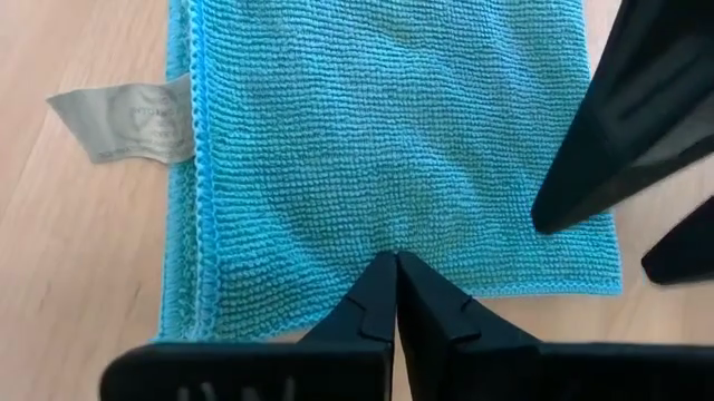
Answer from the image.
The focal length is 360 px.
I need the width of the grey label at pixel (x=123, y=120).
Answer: about 0.7 inches
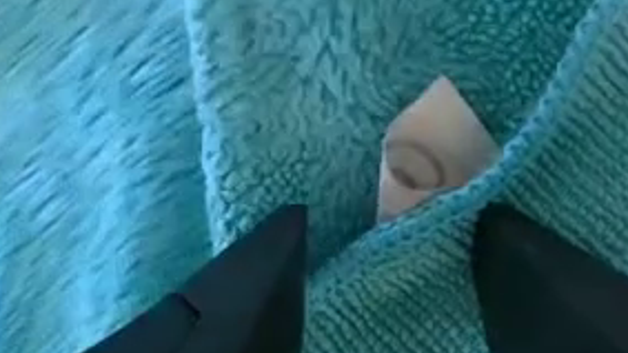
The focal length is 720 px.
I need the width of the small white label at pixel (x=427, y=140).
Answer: about 0.5 inches
